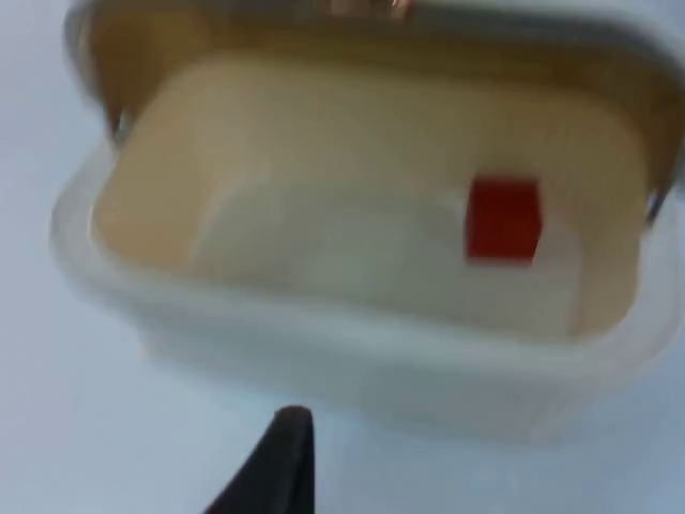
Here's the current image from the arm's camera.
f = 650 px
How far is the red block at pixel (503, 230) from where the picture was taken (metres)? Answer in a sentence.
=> Looking through the camera, the red block at pixel (503, 230) is about 0.474 m away.
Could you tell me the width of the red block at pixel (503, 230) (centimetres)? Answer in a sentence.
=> The red block at pixel (503, 230) measures 5.3 cm across.
